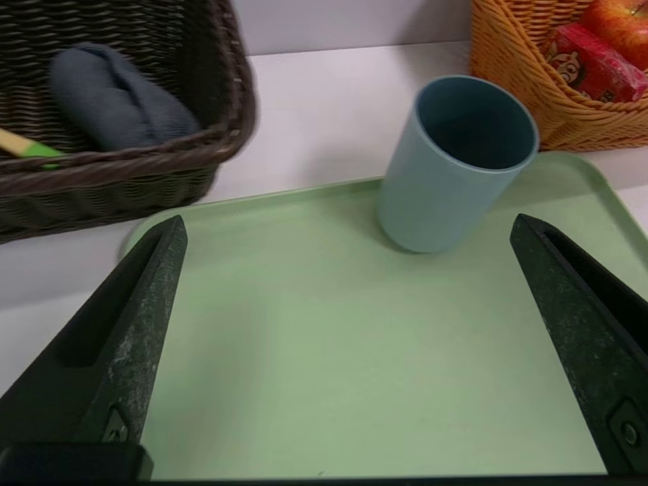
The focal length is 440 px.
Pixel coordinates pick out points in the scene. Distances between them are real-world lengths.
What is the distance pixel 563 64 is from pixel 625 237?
166mm

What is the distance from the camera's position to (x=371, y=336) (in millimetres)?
282

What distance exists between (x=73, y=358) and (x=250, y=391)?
19.3 cm

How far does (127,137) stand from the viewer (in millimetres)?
284

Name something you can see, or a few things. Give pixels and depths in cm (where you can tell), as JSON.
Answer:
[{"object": "grey rolled cloth", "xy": [115, 101], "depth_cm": 28.9}, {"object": "dark brown basket", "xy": [88, 175], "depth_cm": 20.6}, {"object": "cup", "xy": [457, 161]}]

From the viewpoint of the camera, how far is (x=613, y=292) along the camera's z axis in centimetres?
9.2

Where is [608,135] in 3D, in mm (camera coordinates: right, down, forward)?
(231, -88, 356)

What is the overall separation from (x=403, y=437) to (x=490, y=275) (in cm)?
13.2

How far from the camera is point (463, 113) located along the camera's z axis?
10.88 inches

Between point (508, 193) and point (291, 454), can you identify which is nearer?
point (291, 454)

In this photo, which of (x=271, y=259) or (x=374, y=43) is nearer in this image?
(x=271, y=259)

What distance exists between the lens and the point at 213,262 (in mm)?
293

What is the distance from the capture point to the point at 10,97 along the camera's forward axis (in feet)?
1.067

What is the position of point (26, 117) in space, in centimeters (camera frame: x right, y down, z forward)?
(-22.5, -9.5, 32.0)

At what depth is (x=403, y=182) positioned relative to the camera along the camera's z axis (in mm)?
265

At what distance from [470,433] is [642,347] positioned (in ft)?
0.664

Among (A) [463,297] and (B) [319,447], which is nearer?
(B) [319,447]

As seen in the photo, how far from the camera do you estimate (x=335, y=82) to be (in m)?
0.399
